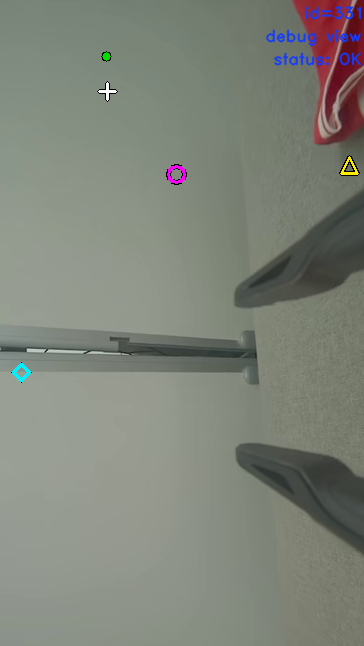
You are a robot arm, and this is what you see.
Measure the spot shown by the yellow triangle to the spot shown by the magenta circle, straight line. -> Around 55.1 centimeters
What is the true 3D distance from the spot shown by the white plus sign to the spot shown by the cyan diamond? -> Around 58.3 centimeters
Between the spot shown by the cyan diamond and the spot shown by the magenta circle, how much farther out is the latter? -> Around 20.2 centimeters
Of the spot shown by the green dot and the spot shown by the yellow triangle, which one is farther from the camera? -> The spot shown by the green dot
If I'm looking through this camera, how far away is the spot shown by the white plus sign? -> Around 76.0 centimeters
